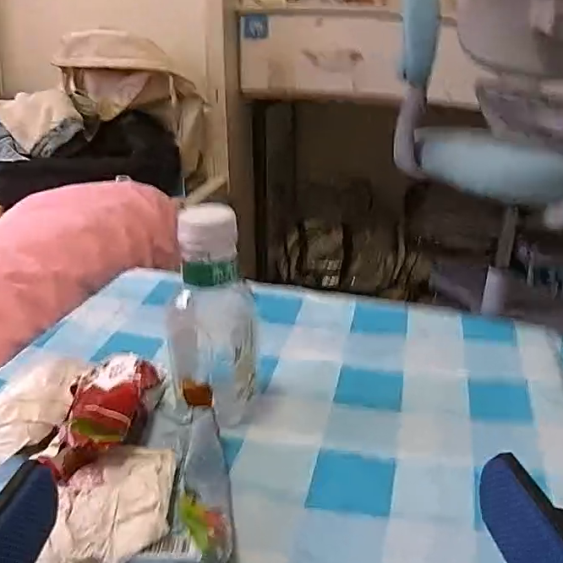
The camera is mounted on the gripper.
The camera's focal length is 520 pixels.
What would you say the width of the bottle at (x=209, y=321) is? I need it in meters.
0.063 m

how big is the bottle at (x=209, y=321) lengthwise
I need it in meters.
0.136 m

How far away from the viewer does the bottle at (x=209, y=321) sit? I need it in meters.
0.355 m

